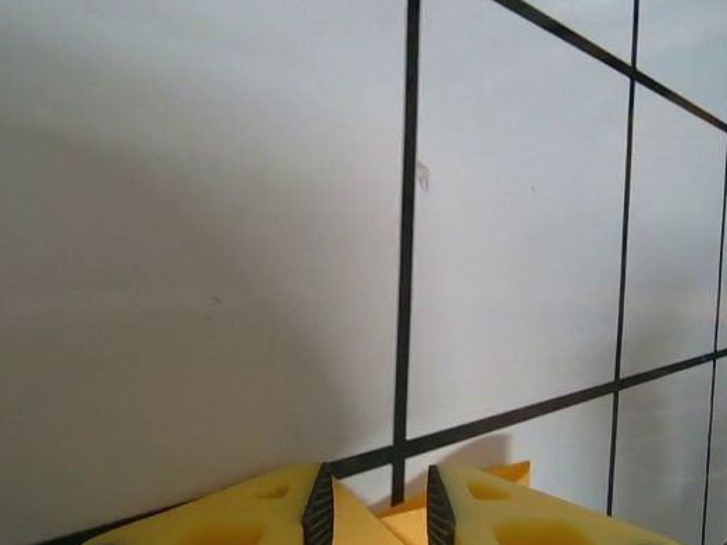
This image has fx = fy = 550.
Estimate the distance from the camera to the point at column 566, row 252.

~151 mm.

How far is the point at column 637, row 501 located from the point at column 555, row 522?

~152 mm.

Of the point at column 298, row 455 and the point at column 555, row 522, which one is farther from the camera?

The point at column 298, row 455.

